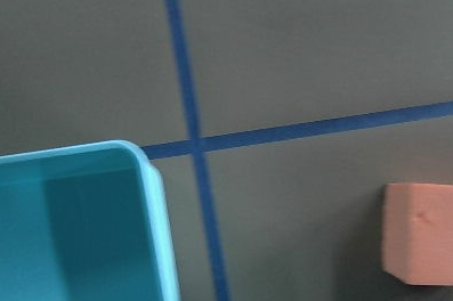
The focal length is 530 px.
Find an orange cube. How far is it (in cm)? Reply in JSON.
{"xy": [449, 234], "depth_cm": 31.0}
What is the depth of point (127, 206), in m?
0.350
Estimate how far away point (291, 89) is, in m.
0.355
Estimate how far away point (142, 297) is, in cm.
35.2
